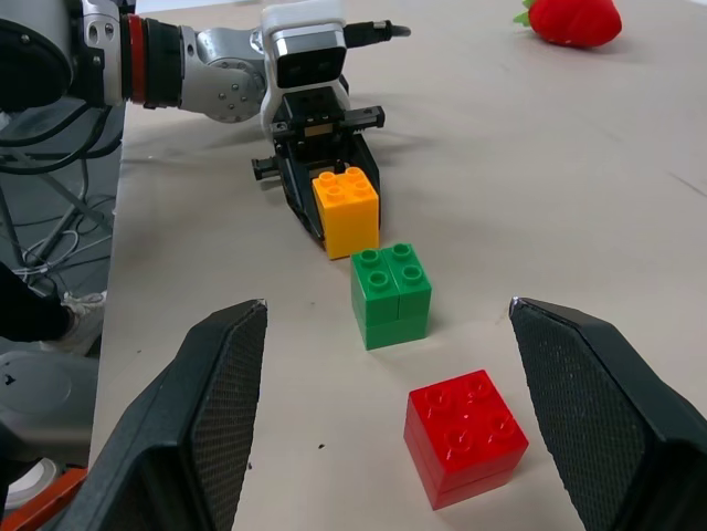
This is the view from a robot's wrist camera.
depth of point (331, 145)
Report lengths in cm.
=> around 28.9 centimeters
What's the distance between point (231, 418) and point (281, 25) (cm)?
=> around 22.8 centimeters
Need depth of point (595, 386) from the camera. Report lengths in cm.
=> around 7.0 centimeters
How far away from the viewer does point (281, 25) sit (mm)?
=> around 238 millimeters
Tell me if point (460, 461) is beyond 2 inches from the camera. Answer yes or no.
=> yes
